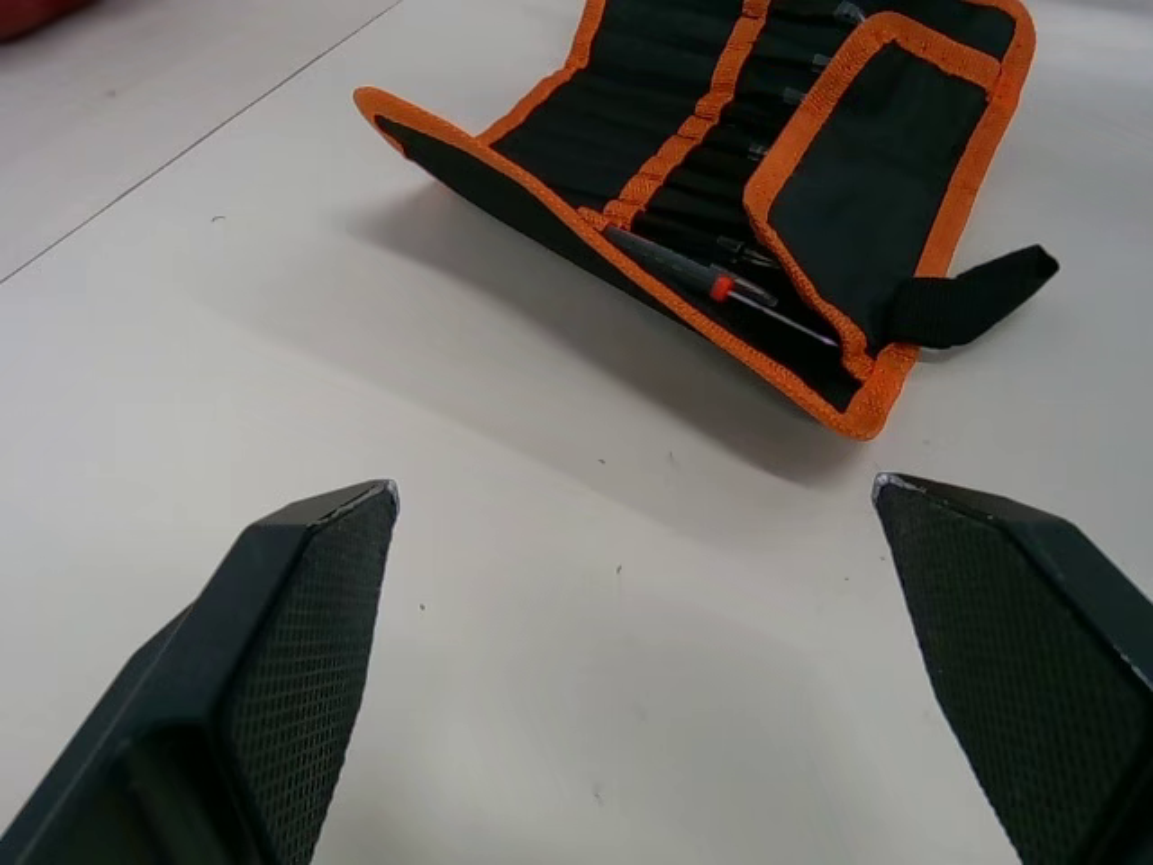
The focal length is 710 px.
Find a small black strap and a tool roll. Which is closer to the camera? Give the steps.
Small black strap: pixel (939, 314), depth ≈ 20.1 cm
Tool roll: pixel (798, 145), depth ≈ 23.1 cm
Comparison: 20.1 < 23.1
Answer: small black strap
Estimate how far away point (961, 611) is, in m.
0.08
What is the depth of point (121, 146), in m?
0.30
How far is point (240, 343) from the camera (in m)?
0.22
